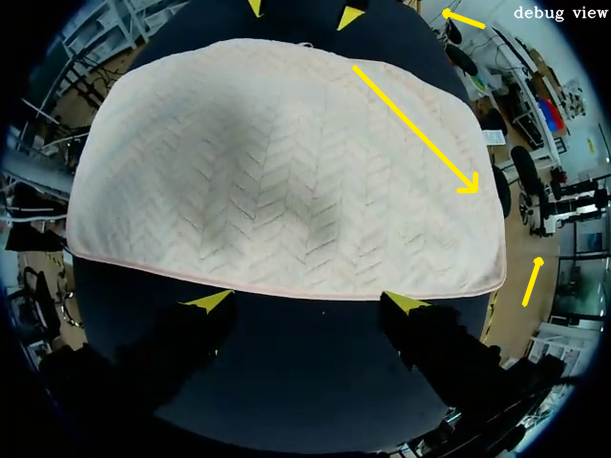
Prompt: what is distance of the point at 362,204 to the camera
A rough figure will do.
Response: 8 in

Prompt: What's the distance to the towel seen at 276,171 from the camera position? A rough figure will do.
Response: 7 in

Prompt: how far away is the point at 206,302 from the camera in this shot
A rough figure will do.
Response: 3 in

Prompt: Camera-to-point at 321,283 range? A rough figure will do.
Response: 7 in

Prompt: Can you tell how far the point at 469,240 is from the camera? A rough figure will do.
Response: 8 in

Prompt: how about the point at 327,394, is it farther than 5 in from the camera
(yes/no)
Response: Yes

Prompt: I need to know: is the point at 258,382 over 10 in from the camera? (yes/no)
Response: No

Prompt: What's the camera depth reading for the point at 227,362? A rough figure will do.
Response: 7 in

